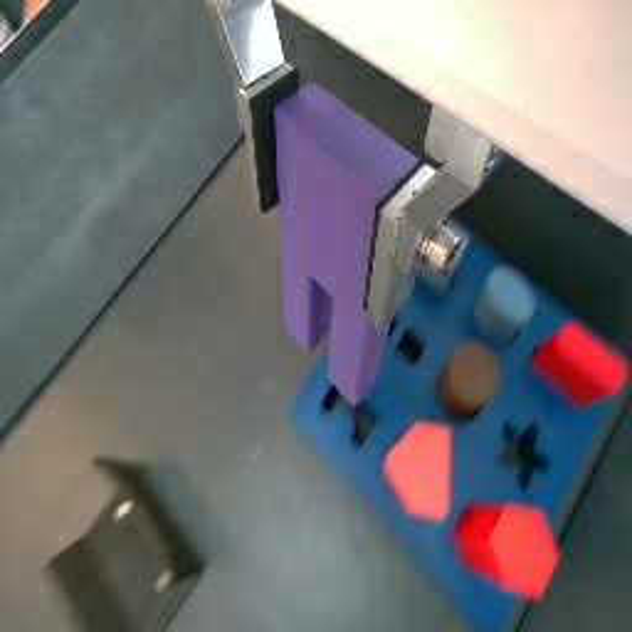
Prompt: How far is it from the spot at (388, 369) over to the spot at (551, 206), in millimeters? Answer in JSON.
Response: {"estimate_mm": 201}

Prompt: When you look at this picture and think about how far things are from the camera, which would you say is nearer, the spot at (243, 374) or the spot at (598, 541)? Answer in JSON.
Response: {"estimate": "spot at (598, 541)"}

Prompt: Depth estimate for the spot at (591, 48), please. Give it in millimeters. Answer in JSON.
Response: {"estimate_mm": 56}

Prompt: Estimate the distance from the camera to the spot at (536, 566). Give it in millimeters. Answer in JSON.
Response: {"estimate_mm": 237}

Prompt: Depth reading at the spot at (551, 206), in millimeters? Answer in JSON.
Response: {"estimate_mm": 377}

Prompt: Check: the spot at (509, 354) nearer than 200mm to camera? Answer in JSON.
Response: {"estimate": false}

